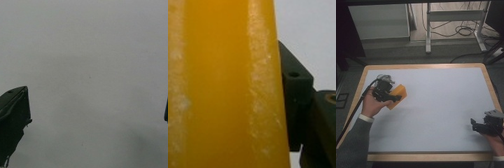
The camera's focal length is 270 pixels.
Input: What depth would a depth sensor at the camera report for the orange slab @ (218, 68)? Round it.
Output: 7 cm
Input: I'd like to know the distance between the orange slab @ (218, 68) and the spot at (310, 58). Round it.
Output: 19 cm
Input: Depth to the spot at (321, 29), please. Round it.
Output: 26 cm
